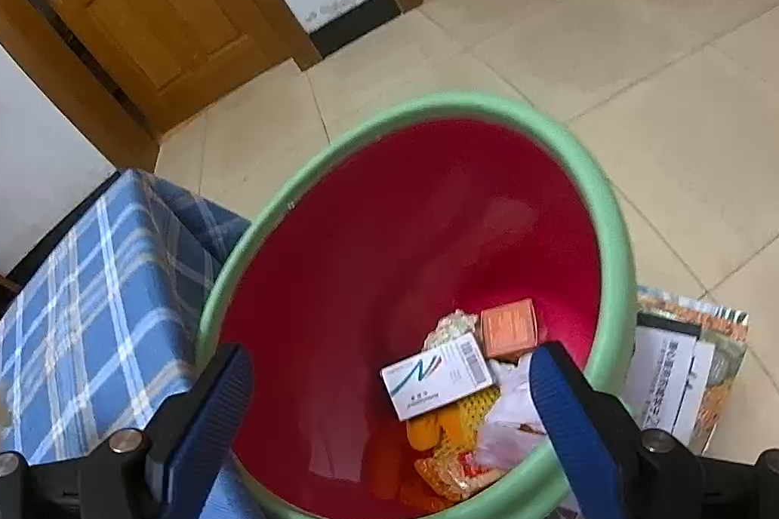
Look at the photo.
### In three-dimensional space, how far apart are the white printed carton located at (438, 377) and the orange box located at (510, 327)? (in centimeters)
7.6 cm

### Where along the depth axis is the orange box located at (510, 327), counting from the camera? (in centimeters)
38.7 cm

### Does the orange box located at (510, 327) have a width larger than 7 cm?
No

